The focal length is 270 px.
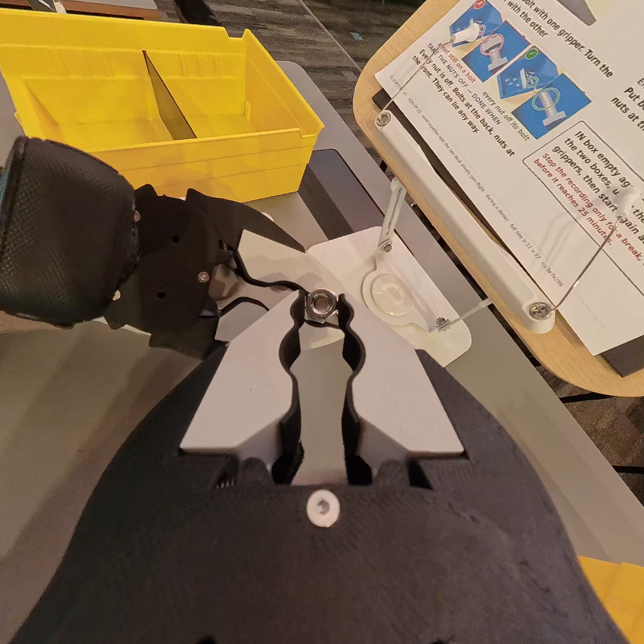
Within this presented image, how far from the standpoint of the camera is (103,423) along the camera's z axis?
0.235 m

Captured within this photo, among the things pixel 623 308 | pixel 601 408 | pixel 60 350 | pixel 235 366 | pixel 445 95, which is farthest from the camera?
pixel 601 408

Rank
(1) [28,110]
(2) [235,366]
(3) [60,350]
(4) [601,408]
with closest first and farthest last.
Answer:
(2) [235,366] < (3) [60,350] < (1) [28,110] < (4) [601,408]

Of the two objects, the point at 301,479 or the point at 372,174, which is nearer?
the point at 301,479

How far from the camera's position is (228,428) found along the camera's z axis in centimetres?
6.8

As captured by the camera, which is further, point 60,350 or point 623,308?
point 60,350

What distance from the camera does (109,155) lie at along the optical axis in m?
0.237

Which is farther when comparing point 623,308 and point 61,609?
point 623,308

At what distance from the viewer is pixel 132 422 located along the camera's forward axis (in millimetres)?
241

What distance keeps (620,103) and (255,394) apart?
285 mm

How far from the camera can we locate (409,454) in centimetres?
6.3

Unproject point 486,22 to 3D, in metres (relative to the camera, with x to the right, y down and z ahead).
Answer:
(0.127, -0.233, 0.211)

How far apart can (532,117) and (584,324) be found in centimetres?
15.1

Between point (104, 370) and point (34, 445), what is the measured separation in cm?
7.1

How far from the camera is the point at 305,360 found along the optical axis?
1.006 ft

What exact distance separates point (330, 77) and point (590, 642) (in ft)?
12.072

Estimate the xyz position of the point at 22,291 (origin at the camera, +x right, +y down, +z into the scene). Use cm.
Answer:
(-6.6, -0.7, 6.0)

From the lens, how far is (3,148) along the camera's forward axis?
319mm

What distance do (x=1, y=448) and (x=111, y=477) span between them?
0.267 meters

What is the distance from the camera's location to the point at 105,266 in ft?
0.226

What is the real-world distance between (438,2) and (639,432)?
2831 millimetres

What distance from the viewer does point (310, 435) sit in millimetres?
274

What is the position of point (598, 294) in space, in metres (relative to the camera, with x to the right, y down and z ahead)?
(0.177, -0.017, 0.175)
